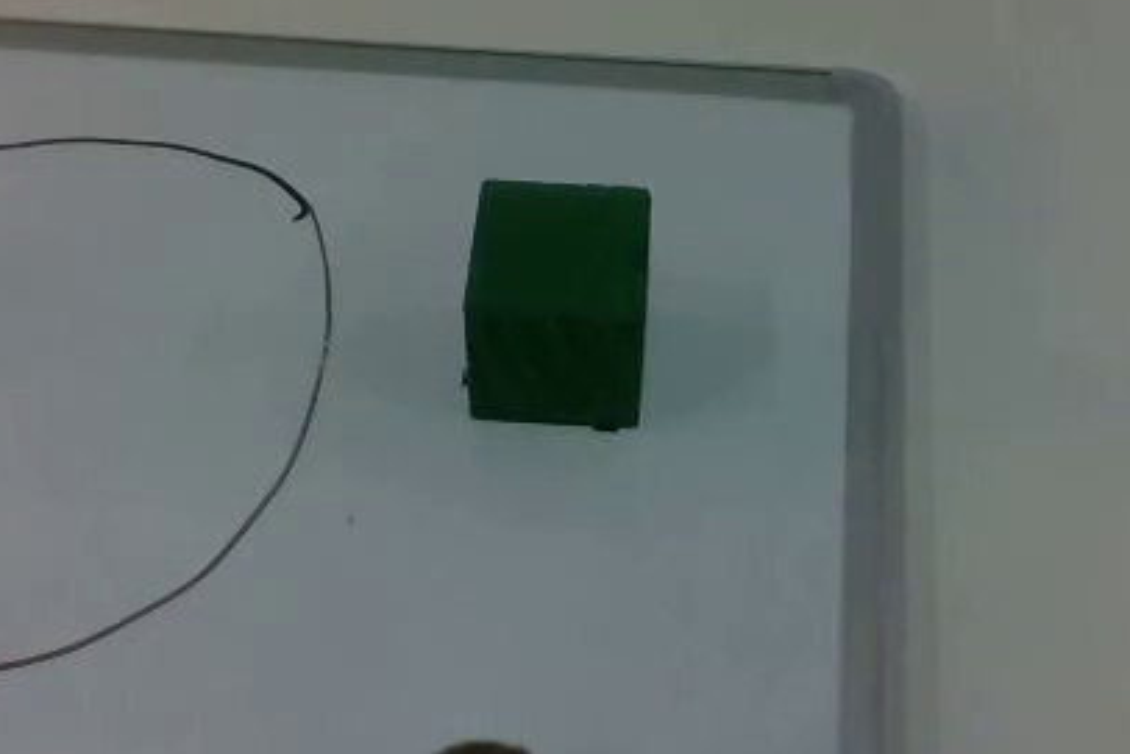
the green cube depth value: 45 centimeters
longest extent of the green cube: 7 centimeters
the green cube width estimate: 5 centimeters
